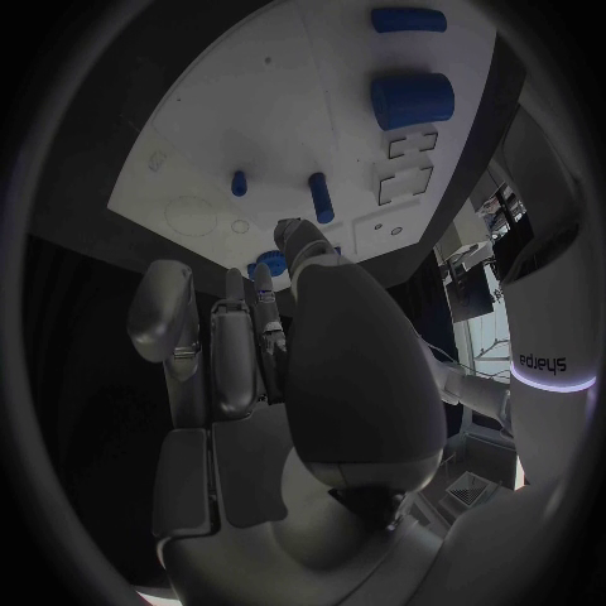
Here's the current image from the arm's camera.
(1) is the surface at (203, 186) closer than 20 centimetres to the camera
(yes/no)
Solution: yes
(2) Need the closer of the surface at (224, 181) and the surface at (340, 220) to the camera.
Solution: the surface at (224, 181)
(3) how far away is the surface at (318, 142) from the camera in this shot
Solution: ~11.3 centimetres
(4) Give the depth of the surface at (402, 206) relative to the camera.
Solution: ~21.2 centimetres
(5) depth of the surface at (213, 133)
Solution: ~8.6 centimetres
